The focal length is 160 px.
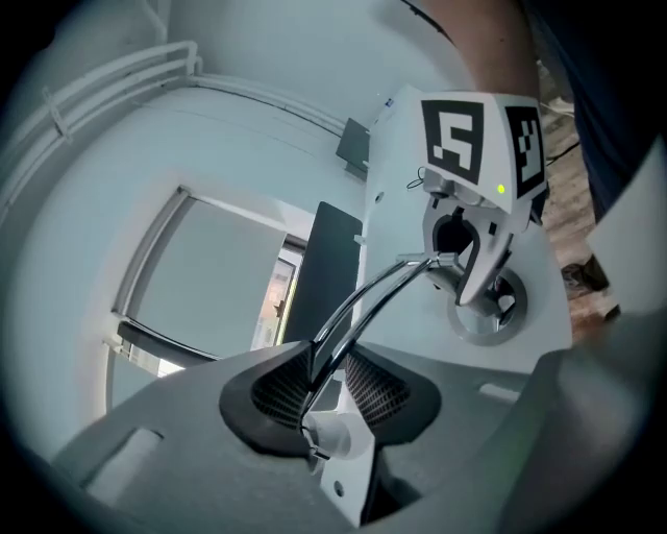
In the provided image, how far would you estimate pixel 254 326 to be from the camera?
640 mm

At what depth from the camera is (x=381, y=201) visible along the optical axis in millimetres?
706

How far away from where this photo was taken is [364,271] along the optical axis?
0.660 meters

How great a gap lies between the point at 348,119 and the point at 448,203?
5.444 ft

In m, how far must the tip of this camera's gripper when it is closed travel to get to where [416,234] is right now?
0.455

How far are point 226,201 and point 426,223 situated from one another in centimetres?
92.1

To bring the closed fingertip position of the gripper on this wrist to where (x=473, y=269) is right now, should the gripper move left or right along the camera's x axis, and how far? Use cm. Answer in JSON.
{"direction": "right", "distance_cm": 12.2}

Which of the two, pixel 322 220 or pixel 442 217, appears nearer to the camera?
pixel 442 217

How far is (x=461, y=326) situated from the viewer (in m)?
0.249

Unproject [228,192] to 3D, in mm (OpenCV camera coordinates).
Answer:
(-522, -366, 667)

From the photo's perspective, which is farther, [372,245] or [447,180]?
[372,245]

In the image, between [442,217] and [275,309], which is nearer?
[442,217]

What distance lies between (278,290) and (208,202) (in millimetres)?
707

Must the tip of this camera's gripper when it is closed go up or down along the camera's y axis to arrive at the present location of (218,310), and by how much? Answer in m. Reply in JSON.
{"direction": "down", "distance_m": 0.145}

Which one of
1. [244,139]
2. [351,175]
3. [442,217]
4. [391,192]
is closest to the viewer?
[442,217]

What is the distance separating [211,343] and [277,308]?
52.0cm

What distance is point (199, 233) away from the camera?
2.116 feet

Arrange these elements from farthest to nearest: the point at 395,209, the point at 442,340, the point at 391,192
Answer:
the point at 391,192, the point at 395,209, the point at 442,340

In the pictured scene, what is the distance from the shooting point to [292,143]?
900 millimetres

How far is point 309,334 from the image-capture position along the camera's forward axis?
494 millimetres

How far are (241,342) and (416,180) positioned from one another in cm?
97.7

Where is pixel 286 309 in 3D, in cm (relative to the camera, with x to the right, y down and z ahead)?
(-32.6, 30.8, 105.4)

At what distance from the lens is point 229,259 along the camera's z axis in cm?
68.3

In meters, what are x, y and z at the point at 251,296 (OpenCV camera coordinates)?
(-0.377, 0.147, 0.679)

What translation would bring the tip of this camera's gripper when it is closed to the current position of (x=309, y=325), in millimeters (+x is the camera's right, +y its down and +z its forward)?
(-87, 150, 393)

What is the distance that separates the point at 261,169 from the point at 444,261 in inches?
36.02

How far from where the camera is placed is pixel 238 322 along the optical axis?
61.4 centimetres
